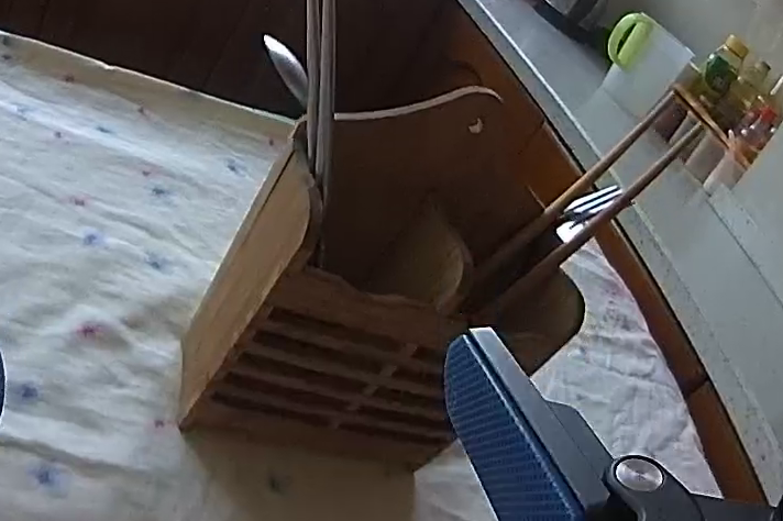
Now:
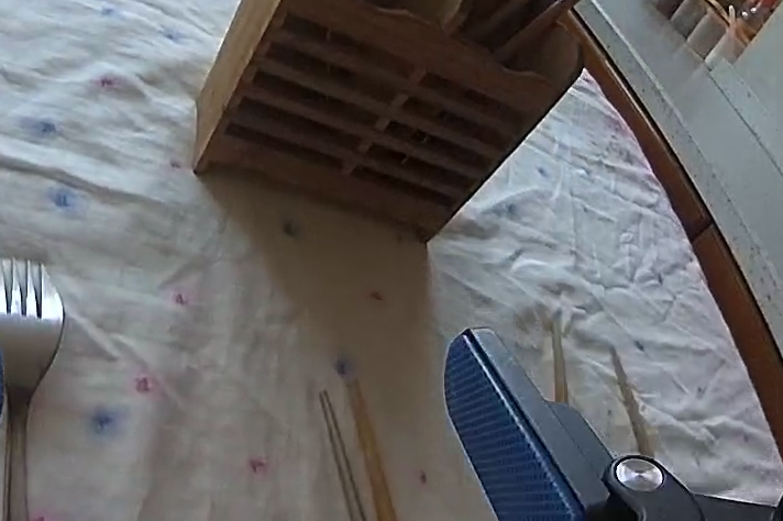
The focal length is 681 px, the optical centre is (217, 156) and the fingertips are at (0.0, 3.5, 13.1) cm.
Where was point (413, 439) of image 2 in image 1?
out of view
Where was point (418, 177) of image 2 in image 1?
[407, 427]
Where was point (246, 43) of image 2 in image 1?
[233, 317]
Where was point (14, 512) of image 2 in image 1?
out of view
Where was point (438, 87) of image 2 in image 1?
[429, 358]
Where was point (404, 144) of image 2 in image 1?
[393, 403]
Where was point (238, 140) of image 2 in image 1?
[223, 406]
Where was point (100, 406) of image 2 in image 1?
out of view
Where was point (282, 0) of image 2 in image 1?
[270, 293]
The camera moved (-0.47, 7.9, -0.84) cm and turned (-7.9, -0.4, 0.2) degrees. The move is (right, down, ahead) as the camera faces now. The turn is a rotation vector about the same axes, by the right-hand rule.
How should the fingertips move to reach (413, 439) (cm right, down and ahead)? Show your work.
Match in image 1: out of view, so can't triangulate
Estimated depth ≈ 26.4 cm
Right of the camera ≈ 8.3 cm
Down from the camera ≈ 12.1 cm
From the fingertips = (right, down, depth) - fingertips = (8.3, 12.1, 26.4) - (0.0, 3.5, 13.1) = (8.3, 8.6, 13.3) cm
Would the fingertips close on that exact spot? no
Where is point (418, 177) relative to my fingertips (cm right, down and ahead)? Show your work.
Match in image 1: (407, 427)
Lens distortion: too large to triangulate
Estimated depth ≈ 33.0 cm
Right of the camera ≈ 10.0 cm
Down from the camera ≈ 1.0 cm
From the fingertips = (right, down, depth) - fingertips = (10.0, 1.0, 33.0) - (0.0, 3.5, 13.1) = (10.0, -2.5, 19.9) cm
Would the fingertips close on that exact spot? no
